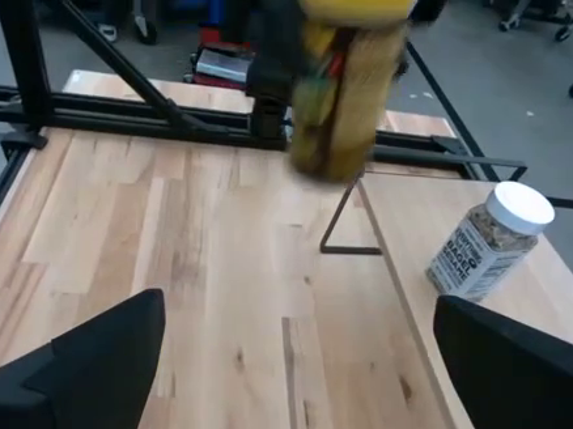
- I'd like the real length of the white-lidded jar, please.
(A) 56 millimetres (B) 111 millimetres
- (B)
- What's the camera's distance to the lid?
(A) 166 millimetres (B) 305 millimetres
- (B)
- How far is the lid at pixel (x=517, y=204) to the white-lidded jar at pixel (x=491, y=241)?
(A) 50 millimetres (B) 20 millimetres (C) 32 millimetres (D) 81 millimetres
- (C)
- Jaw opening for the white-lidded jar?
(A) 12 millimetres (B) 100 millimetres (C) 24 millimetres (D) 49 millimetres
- (D)
